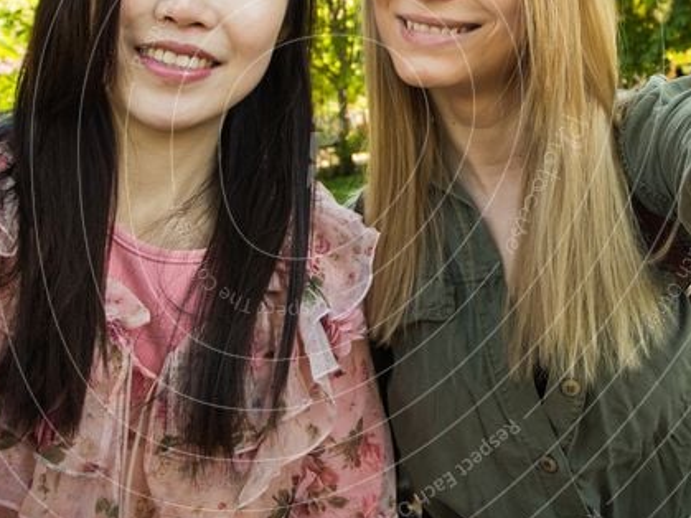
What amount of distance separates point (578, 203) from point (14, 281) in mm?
369

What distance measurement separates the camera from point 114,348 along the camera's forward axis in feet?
1.72

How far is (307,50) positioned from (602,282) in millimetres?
259

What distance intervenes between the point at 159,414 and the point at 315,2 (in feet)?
0.93

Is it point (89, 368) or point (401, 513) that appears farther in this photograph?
point (401, 513)

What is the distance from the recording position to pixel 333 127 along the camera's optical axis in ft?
1.98

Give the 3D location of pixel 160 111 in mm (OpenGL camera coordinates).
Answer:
(-112, 90, -502)

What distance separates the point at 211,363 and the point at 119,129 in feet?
0.53

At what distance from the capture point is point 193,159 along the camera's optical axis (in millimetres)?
545

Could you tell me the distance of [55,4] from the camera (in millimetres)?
496

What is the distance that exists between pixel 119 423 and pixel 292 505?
0.13m

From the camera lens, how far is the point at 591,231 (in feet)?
1.90

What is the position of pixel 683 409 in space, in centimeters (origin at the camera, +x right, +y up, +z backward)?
(24, -10, -60)

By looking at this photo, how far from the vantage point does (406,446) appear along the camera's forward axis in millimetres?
582

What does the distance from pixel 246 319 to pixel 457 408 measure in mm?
152

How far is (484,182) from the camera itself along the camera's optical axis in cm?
61

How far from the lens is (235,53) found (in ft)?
1.63

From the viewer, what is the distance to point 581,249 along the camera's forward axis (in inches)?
22.9

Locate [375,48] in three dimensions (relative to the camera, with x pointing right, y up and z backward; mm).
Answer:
(21, 149, -585)
